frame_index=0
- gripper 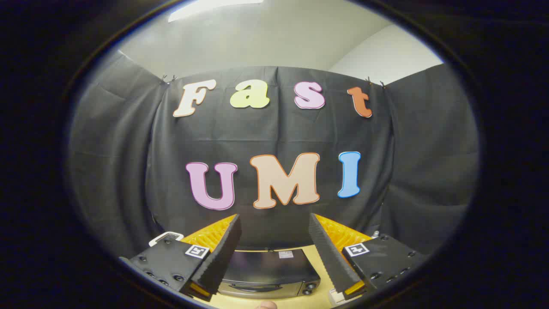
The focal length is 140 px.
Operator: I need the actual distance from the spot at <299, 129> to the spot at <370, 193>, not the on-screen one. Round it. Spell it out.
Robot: sixty-six centimetres
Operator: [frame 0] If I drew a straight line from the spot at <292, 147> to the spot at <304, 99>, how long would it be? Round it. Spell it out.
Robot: thirty-six centimetres
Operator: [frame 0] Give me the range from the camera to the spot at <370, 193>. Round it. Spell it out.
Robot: seventy-six centimetres
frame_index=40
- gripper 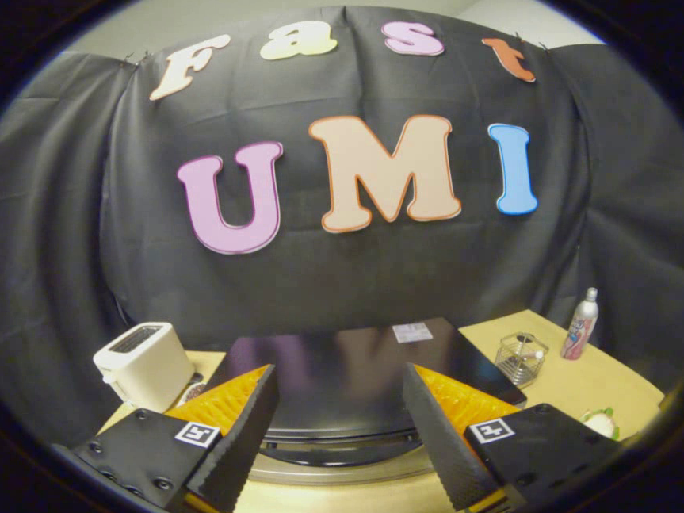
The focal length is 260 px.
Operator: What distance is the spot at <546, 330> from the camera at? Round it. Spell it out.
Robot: fifty-two centimetres
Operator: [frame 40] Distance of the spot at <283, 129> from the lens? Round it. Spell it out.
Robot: fifty-four centimetres
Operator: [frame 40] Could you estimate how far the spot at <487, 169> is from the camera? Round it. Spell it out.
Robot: fifty-nine centimetres
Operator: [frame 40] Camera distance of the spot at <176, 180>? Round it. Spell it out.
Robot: fifty-six centimetres
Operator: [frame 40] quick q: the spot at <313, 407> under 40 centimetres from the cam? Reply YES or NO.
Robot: YES
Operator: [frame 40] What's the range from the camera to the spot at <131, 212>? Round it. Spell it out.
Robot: fifty-seven centimetres
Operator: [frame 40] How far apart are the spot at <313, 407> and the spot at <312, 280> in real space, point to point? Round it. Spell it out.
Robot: forty-three centimetres
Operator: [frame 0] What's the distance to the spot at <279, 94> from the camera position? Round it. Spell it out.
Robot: seventy-four centimetres
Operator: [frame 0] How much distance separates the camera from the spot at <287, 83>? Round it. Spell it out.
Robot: seventy-six centimetres
